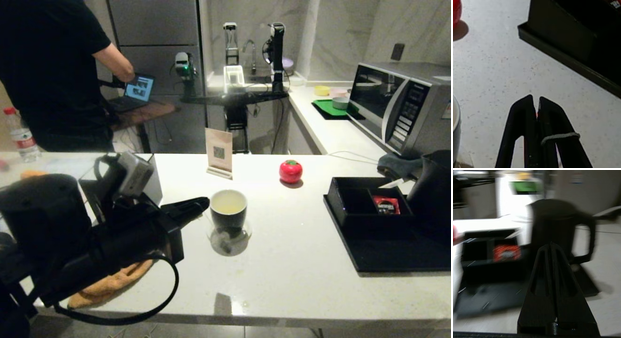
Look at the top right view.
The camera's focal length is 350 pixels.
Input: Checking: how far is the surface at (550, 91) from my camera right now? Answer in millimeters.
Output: It's roughly 478 mm from the lens.
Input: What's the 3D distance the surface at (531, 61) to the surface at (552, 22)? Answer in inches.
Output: Roughly 2.5 in.
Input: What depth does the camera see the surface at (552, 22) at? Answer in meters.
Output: About 0.508 m.
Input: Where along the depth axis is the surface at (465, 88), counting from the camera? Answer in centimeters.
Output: The depth is 45.9 cm.
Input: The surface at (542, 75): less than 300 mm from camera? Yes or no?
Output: No
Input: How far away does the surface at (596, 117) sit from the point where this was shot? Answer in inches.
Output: Depth: 17.8 in.
